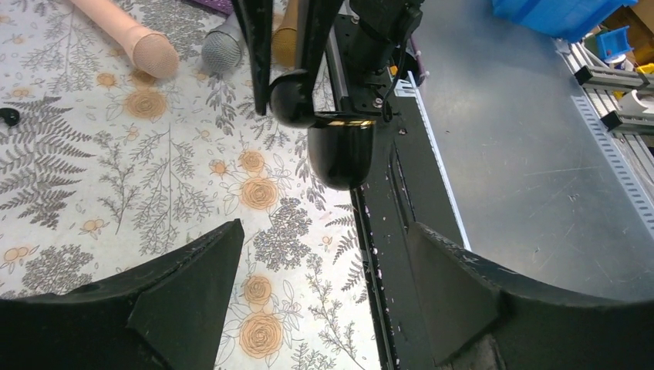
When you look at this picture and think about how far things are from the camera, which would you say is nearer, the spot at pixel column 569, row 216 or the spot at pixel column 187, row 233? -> The spot at pixel column 187, row 233.
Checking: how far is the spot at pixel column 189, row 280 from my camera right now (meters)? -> 0.094m.
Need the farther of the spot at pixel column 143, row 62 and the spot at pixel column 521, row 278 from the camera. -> The spot at pixel column 143, row 62.
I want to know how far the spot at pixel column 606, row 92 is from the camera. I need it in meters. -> 0.665m.
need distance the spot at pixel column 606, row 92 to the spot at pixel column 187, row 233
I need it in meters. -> 0.817m.
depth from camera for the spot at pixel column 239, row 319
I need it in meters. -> 0.310m.
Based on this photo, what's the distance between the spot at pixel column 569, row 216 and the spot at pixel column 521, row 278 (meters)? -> 0.495m.
